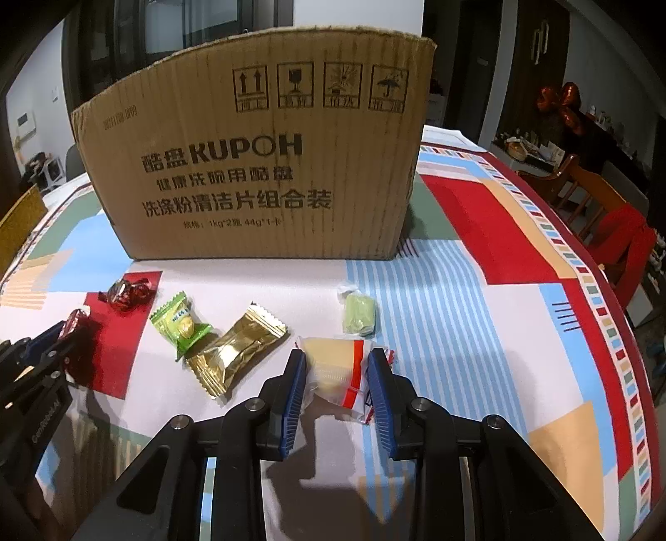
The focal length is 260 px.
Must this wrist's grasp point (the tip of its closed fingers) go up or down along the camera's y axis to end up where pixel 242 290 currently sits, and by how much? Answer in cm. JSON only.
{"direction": "up", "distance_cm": 3.4}

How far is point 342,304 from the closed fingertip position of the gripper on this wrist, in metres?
0.041

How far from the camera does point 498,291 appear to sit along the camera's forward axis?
6.72 inches

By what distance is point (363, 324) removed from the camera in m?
0.143

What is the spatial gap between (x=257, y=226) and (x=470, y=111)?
304.9cm

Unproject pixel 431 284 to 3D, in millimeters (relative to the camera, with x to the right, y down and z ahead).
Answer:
(66, -2, 173)

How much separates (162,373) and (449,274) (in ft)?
0.676

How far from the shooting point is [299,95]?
0.094 m

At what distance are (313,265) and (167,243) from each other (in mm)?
117

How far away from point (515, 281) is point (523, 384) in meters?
0.092

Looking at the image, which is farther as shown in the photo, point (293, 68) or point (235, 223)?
point (235, 223)

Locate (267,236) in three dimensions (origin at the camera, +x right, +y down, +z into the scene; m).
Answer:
(-0.046, -0.034, 0.165)

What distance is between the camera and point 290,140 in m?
0.112

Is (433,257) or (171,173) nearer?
(171,173)

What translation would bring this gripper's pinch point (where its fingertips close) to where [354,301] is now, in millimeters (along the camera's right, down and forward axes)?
(9, -28, 23)

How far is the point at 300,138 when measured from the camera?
112mm

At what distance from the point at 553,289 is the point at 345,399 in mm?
212

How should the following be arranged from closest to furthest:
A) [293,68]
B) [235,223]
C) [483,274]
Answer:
1. [293,68]
2. [235,223]
3. [483,274]

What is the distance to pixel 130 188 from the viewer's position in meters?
0.123

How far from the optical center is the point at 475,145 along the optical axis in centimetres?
43.5

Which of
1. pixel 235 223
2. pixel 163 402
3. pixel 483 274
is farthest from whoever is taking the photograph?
pixel 483 274

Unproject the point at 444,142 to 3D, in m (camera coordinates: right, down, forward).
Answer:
(0.213, -0.285, 0.417)

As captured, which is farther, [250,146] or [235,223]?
[235,223]

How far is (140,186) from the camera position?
123 millimetres

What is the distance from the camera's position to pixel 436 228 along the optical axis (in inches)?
8.57

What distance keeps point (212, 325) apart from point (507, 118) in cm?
260.3

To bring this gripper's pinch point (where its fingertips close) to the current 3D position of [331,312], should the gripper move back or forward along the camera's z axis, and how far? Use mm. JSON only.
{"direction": "forward", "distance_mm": 27}
